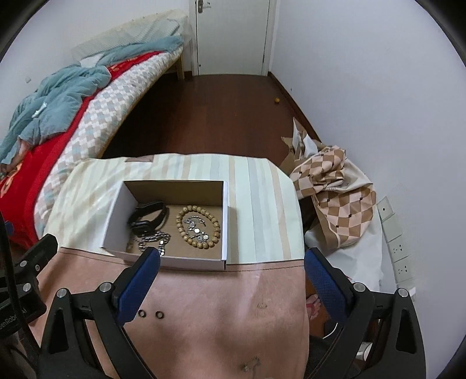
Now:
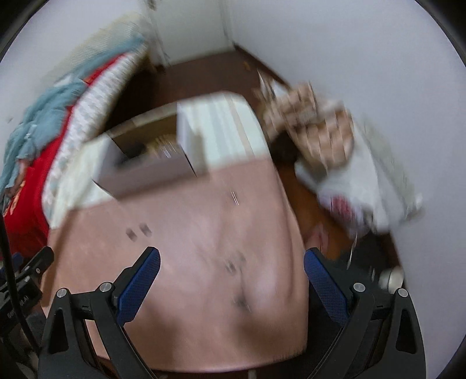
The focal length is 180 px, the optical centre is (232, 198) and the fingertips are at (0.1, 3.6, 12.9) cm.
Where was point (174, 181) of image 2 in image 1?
[199, 270]
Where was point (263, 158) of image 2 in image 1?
[298, 264]
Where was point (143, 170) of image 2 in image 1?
[168, 259]
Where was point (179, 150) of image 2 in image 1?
[217, 250]
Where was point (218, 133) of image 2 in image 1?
[256, 215]
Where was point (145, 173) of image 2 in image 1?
[169, 262]
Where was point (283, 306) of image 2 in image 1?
out of view
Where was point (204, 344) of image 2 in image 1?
out of view
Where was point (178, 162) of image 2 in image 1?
[212, 263]
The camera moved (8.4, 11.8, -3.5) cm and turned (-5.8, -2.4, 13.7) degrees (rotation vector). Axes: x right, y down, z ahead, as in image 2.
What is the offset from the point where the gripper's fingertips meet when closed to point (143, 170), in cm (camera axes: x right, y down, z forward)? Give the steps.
In image 1: (168, 259)
Lens distortion: too large to triangulate
Depth by eye ≈ 25.9 cm
Right of the camera ≈ -14.2 cm
Down from the camera ≈ -4.4 cm
Offset = (right, down, depth) - fingertips = (-14.2, -4.4, 25.9) - (0.1, 3.6, 12.9) = (-14.3, -8.0, 13.0) cm
Between the fingers? no
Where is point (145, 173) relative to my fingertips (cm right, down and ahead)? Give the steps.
In image 1: (169, 262)
Lens distortion: too large to triangulate
Depth by eye ≈ 26.6 cm
Right of the camera ≈ -14.1 cm
Down from the camera ≈ -4.0 cm
Offset = (right, down, depth) - fingertips = (-14.1, -4.0, 26.6) - (0.1, 3.6, 12.9) = (-14.2, -7.6, 13.7) cm
Between the fingers? no
